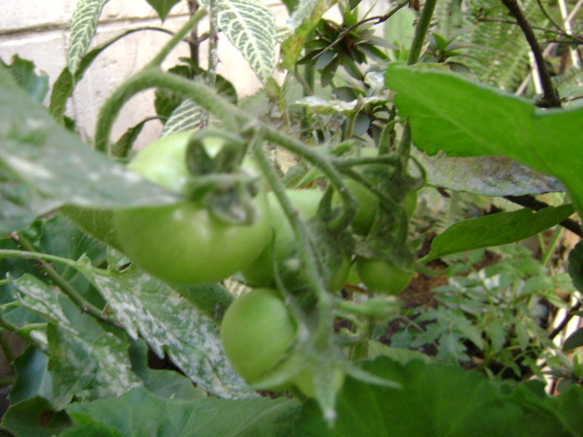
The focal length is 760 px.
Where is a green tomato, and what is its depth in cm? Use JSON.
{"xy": [186, 224], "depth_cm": 24.2}
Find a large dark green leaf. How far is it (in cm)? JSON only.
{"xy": [496, 230], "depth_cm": 38.2}
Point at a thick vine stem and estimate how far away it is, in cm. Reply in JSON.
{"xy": [301, 247], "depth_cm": 25.9}
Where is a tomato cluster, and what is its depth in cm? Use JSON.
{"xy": [245, 253], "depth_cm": 25.5}
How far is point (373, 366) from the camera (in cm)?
30.4
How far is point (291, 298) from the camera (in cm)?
26.6
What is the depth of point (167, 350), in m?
0.400
